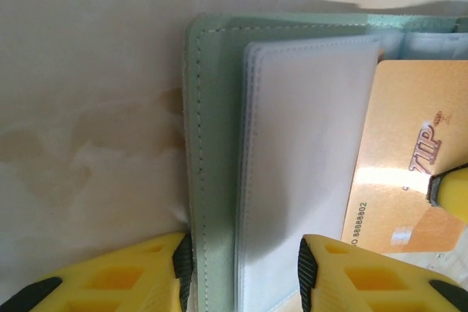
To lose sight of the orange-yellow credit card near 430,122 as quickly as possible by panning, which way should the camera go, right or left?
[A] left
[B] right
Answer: [A]
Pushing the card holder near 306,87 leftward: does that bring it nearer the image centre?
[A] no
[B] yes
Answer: [B]
